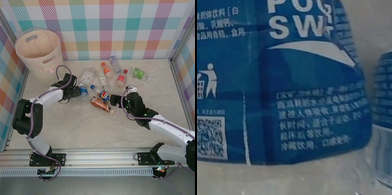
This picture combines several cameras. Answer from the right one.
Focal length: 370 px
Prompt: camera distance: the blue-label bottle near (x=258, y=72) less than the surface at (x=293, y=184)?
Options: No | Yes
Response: Yes

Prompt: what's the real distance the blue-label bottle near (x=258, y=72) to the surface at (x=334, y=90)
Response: 2.1 cm

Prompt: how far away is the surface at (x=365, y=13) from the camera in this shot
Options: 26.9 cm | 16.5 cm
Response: 16.5 cm

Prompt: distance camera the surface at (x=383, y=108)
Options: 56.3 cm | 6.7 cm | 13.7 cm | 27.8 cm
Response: 13.7 cm

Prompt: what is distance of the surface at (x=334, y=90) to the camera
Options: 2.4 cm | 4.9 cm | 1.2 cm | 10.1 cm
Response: 10.1 cm

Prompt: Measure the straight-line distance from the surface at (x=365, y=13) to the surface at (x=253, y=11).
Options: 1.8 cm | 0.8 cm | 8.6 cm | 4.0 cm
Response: 8.6 cm

